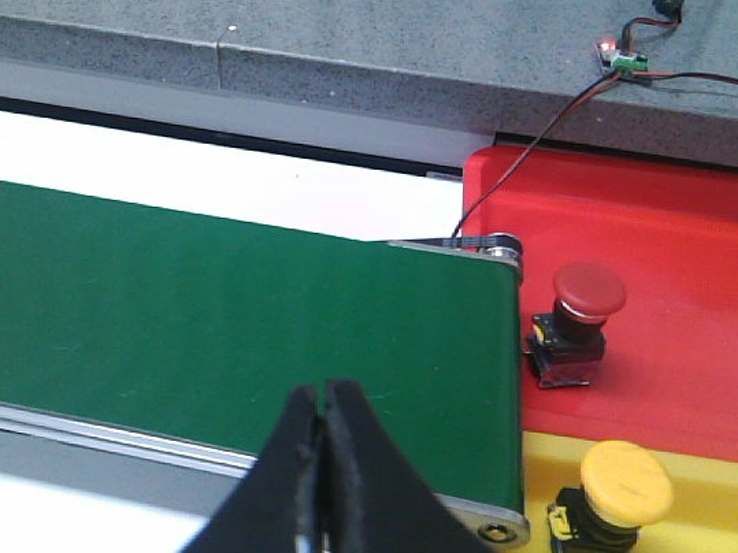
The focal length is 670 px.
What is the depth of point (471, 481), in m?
0.29
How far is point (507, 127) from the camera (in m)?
0.51
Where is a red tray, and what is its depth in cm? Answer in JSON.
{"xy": [675, 388], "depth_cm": 41.9}
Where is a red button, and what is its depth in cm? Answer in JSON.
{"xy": [590, 289], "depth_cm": 36.8}
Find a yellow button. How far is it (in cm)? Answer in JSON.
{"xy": [627, 486], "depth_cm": 28.5}
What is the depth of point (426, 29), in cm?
54.7
